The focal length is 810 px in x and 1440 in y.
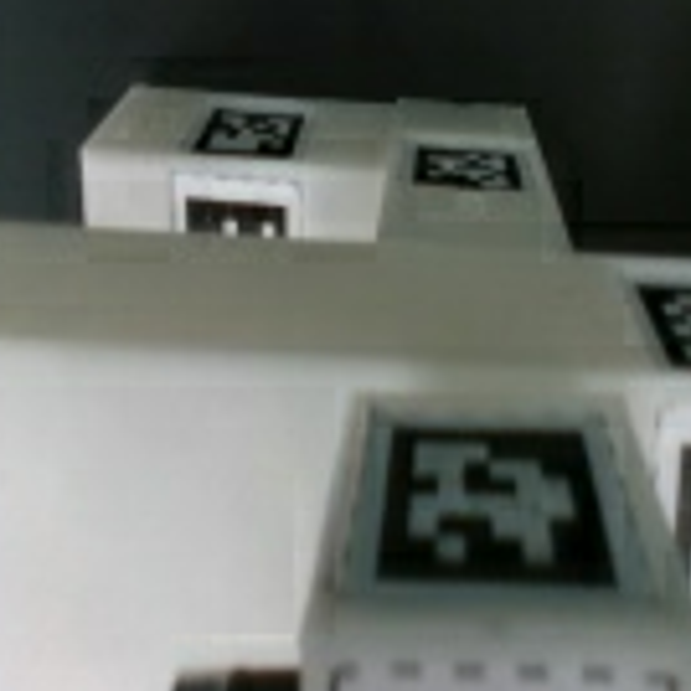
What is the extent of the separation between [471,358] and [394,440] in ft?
0.04

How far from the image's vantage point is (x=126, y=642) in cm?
10.1

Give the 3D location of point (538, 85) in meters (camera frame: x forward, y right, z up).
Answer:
(0.183, 0.044, 0.034)

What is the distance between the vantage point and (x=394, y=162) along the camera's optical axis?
0.502 feet

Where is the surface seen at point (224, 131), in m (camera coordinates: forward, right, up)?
(0.173, -0.025, 0.025)

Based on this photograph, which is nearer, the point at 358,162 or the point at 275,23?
the point at 358,162

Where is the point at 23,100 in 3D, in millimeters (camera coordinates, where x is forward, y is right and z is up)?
(197, -74, 32)

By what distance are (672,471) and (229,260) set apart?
2.37 inches

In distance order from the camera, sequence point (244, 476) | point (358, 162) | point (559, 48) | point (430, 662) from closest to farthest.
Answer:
point (430, 662) → point (244, 476) → point (358, 162) → point (559, 48)

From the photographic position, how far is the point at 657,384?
92mm

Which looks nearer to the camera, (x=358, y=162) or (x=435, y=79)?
(x=358, y=162)

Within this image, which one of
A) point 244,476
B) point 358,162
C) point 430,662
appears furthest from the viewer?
point 358,162

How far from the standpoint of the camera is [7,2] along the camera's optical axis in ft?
0.63

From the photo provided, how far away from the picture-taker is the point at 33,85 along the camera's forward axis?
19.6cm

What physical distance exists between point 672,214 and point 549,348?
0.368ft

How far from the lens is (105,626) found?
101 mm

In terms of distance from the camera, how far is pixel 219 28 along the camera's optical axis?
18.9 centimetres

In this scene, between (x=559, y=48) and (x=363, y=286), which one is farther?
(x=559, y=48)

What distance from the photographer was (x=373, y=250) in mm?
108

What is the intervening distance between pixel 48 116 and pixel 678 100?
0.15 meters

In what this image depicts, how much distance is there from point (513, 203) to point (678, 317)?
39 mm

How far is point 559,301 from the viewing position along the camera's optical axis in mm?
96

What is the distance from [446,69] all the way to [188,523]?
0.351 ft
